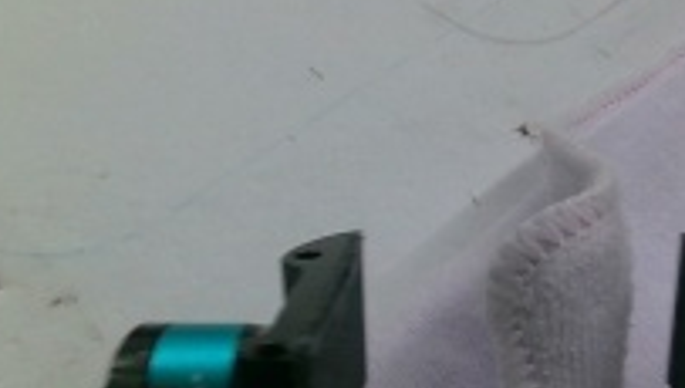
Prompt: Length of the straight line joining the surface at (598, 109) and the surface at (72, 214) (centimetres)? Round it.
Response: 13 cm

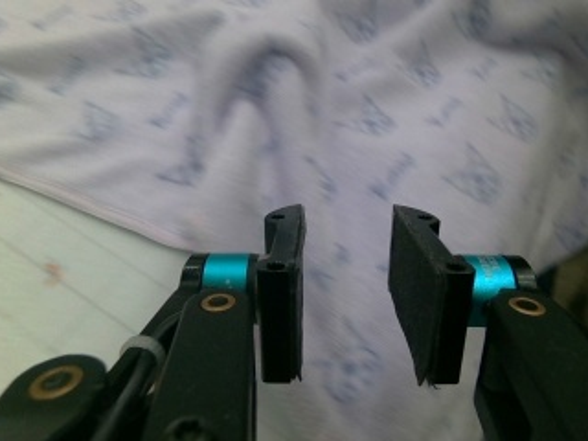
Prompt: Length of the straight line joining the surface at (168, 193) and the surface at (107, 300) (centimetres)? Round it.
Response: 5 cm

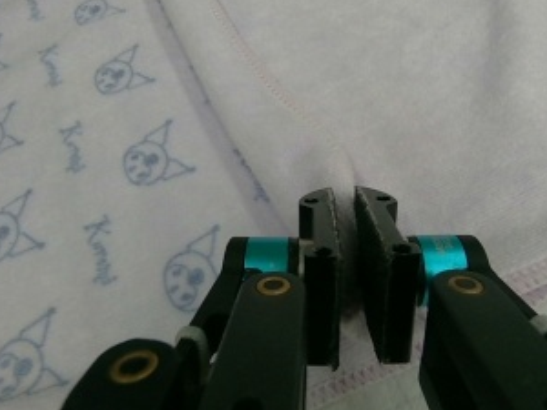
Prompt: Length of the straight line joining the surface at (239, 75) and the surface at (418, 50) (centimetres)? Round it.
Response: 7 cm

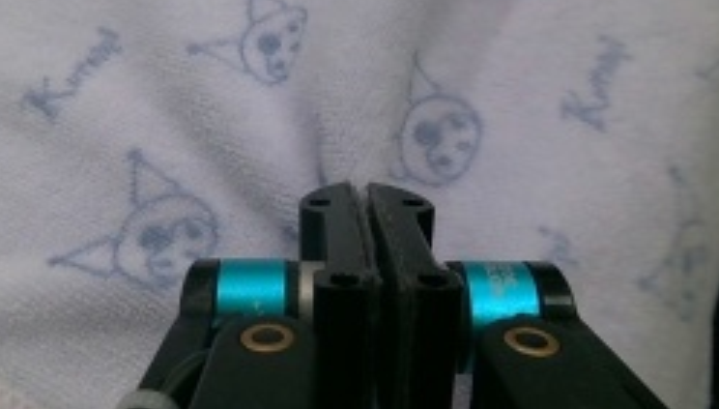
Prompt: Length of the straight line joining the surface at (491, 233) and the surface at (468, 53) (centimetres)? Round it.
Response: 5 cm

